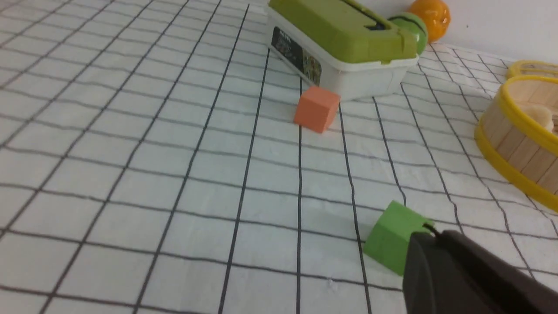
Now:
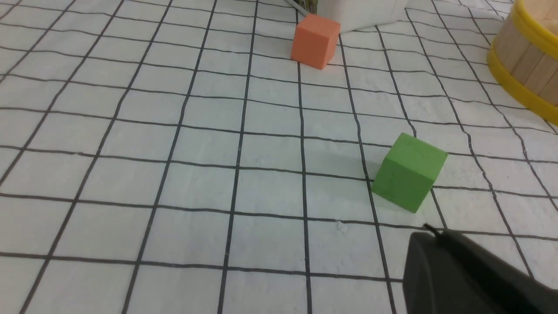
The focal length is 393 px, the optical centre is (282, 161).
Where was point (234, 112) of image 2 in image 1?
[238, 168]
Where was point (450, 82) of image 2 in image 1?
[440, 153]
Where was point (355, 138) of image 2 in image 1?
[349, 200]
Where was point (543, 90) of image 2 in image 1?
[526, 167]
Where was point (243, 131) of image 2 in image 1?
[245, 187]
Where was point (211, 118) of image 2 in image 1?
[215, 173]
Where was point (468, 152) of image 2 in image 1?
[454, 221]
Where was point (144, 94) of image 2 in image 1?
[156, 147]
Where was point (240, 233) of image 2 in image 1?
[235, 285]
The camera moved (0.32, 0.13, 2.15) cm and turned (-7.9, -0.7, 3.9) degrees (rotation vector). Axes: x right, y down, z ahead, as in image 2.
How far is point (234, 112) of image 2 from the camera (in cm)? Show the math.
Same point in image 1: (238, 168)
Lens distortion: small
With the camera's turn undone = (238, 168) rotated by (7.9, 0.7, -3.9) degrees = (241, 116)
Shift in x = 241 - 234 = 7 px, too small to triangulate
Depth by eye ≈ 32.8 cm
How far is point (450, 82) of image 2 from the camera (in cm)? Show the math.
Same point in image 1: (440, 153)
Lens distortion: small
With the camera's turn undone = (440, 153) rotated by (7.9, 0.7, -3.9) degrees = (445, 87)
Shift in x = 445 - 450 = -5 px, too small to triangulate
Depth by eye ≈ 41.2 cm
